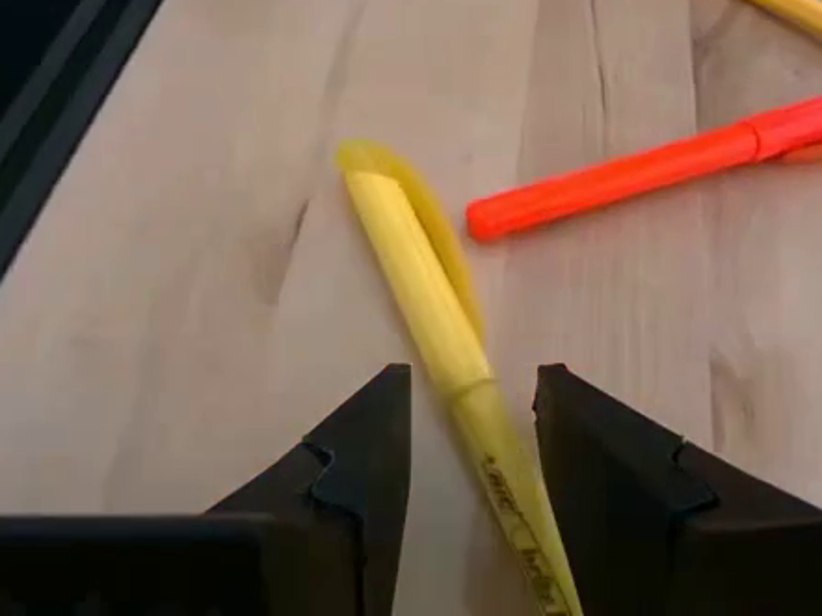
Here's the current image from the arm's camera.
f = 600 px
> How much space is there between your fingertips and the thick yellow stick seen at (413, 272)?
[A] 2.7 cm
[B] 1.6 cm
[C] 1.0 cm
[A]
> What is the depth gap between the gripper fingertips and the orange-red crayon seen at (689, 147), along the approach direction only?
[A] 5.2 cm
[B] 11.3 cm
[A]
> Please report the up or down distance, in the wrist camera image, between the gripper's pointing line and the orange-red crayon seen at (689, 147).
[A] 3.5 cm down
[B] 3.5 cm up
[B]
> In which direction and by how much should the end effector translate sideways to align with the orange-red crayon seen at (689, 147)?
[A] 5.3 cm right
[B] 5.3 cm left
[A]
